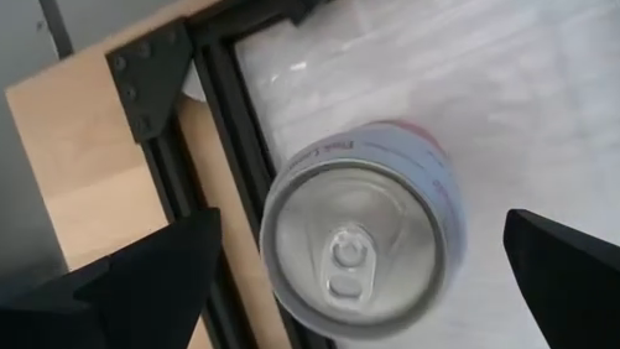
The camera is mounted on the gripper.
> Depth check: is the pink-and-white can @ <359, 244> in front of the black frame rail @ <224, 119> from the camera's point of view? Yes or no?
Yes.
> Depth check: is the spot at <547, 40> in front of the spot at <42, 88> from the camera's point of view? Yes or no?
Yes.
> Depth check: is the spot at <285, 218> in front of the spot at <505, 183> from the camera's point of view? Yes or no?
Yes.
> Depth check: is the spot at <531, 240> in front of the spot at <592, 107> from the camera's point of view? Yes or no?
Yes.
